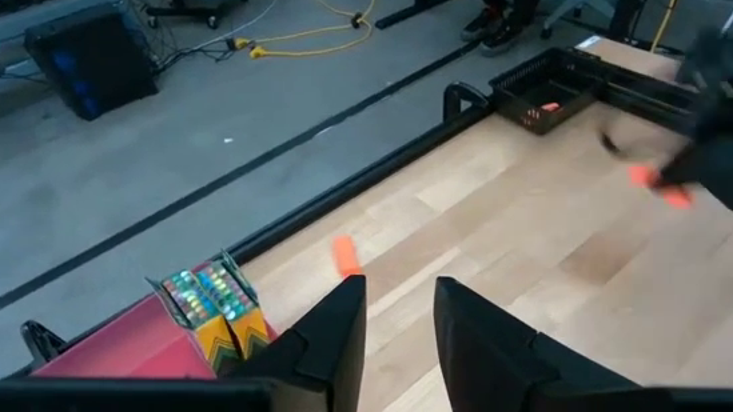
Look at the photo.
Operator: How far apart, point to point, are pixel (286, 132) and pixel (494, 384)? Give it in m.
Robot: 2.170 m
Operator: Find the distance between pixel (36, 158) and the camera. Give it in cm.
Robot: 220.9 cm
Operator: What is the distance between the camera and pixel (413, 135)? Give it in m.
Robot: 2.028 m
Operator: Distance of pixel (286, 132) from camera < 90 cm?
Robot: nope
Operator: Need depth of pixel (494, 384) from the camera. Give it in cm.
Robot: 6.8 cm
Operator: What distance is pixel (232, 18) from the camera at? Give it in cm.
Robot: 323.8 cm
